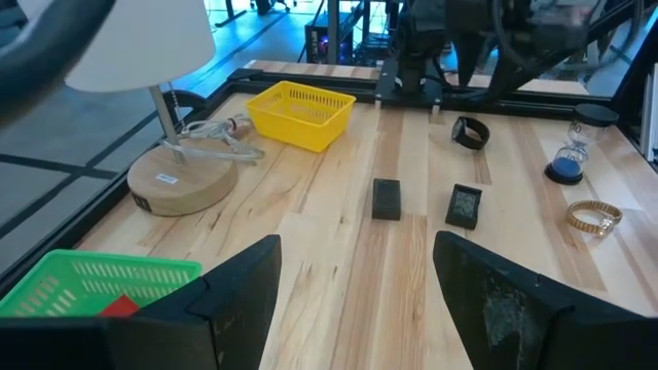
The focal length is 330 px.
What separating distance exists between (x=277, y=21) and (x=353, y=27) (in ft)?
6.953

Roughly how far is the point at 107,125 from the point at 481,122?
2681mm

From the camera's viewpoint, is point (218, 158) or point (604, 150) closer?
point (218, 158)

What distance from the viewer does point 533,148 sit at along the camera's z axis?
526 mm

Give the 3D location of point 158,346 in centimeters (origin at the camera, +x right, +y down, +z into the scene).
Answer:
(-2.2, 2.1, 4.3)

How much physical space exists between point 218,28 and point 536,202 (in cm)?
451.9

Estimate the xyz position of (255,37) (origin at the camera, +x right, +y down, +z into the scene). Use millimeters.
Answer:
(-859, -1708, 3757)

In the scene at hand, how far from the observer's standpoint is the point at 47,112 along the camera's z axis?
2.589 m

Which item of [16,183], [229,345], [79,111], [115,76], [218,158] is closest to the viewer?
[229,345]

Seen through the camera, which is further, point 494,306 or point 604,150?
point 604,150

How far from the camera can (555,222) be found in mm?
403

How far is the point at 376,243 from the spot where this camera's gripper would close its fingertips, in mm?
283

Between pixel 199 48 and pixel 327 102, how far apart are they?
0.274 meters

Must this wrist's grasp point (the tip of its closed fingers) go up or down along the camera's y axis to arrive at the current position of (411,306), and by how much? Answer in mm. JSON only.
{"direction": "down", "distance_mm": 96}

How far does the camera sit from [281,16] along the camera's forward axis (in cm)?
445.7

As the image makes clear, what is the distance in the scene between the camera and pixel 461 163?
49.9 centimetres

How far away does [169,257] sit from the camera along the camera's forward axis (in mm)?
374

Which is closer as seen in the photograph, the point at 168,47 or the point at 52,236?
the point at 168,47

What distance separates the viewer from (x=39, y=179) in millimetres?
1939

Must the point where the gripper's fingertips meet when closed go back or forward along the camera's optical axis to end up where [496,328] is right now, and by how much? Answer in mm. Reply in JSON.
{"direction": "back", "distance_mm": 36}

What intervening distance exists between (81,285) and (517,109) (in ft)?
2.267

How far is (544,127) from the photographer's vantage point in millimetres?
573

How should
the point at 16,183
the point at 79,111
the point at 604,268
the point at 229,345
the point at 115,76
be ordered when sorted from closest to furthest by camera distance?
the point at 229,345 → the point at 115,76 → the point at 604,268 → the point at 16,183 → the point at 79,111

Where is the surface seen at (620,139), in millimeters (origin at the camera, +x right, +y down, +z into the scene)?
(477, -80, 543)

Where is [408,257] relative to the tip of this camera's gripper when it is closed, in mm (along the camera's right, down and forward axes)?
(76, 58, 258)

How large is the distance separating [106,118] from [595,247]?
2.983 m

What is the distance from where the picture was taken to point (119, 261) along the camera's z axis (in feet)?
0.999
